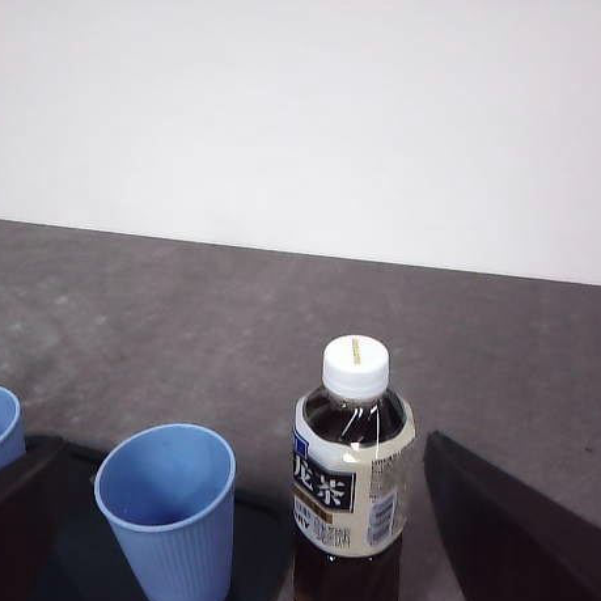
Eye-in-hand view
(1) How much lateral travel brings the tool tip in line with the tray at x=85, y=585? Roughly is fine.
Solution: Left 111 mm
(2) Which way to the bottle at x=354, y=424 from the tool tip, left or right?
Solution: Right
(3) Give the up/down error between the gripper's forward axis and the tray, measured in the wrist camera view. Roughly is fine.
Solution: Down 251 mm
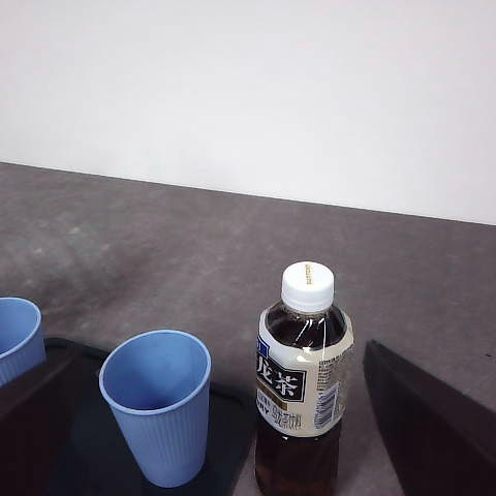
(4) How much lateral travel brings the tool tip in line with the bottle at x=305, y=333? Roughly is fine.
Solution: Right 48 mm
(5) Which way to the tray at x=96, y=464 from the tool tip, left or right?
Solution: Left
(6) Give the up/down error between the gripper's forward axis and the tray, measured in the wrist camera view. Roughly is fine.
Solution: Down 247 mm
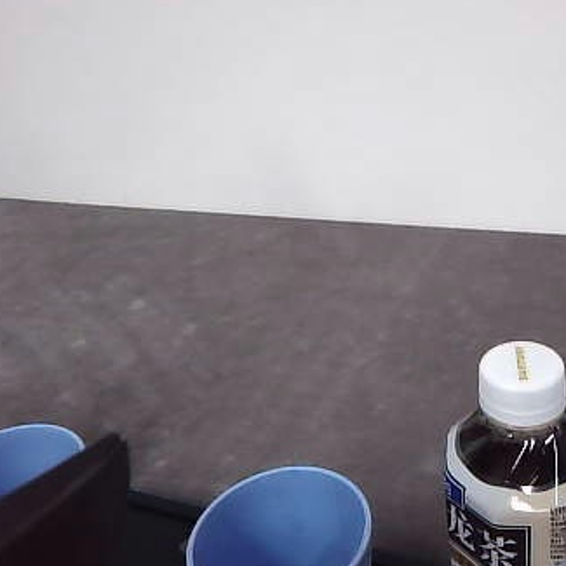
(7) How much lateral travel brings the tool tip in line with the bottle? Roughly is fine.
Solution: Right 56 mm
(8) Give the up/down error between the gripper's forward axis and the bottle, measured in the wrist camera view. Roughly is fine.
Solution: Down 105 mm
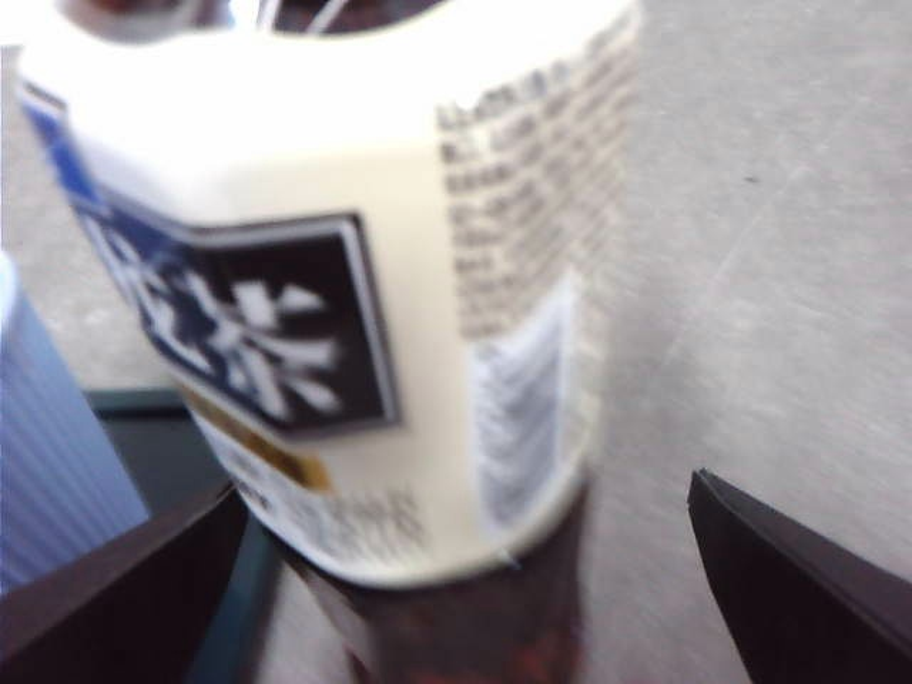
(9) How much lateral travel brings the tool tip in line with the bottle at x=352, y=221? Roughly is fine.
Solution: Left 11 mm
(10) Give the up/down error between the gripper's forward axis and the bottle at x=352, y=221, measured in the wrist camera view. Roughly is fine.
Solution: Up 61 mm
